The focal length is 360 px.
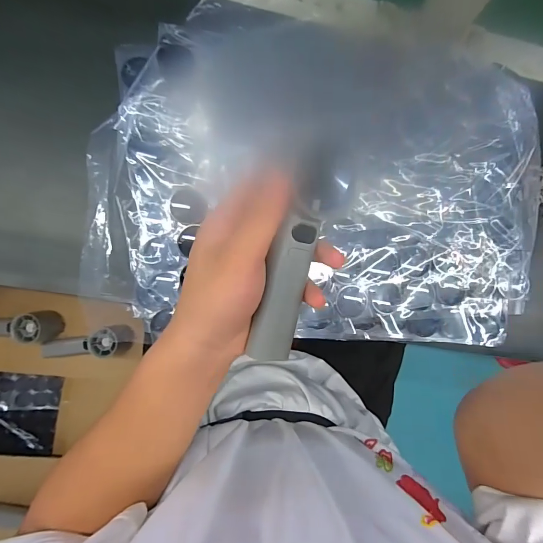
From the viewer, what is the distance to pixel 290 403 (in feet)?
1.388

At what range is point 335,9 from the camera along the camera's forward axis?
35.9 centimetres

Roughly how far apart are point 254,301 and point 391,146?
0.684 ft

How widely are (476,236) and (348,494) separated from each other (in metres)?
0.251

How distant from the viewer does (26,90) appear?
392mm

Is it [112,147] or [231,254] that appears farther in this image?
[112,147]

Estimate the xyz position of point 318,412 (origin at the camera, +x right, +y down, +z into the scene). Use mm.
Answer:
(56, 164, 422)

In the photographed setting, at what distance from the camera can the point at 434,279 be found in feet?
1.095

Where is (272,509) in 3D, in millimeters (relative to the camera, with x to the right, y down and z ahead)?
(2, 155, 239)

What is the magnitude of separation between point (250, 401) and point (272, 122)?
0.297m

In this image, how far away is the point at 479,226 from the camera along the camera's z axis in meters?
0.334

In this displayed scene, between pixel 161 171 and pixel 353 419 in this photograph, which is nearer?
pixel 161 171

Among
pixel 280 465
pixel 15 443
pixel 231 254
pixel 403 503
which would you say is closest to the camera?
pixel 231 254

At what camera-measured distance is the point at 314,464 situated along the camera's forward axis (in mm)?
294

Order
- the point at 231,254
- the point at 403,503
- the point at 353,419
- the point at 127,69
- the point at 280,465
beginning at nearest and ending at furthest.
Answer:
1. the point at 231,254
2. the point at 403,503
3. the point at 280,465
4. the point at 127,69
5. the point at 353,419

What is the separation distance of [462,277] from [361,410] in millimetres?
233

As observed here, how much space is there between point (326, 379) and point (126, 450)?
12.61 inches

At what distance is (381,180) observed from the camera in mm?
332

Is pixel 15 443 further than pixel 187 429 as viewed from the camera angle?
Yes

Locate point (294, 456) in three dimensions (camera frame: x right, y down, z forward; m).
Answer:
(0.021, 0.153, 0.301)

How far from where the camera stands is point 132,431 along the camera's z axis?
250 millimetres

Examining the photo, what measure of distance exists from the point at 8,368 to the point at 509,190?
2.942ft

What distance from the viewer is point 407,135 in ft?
1.095
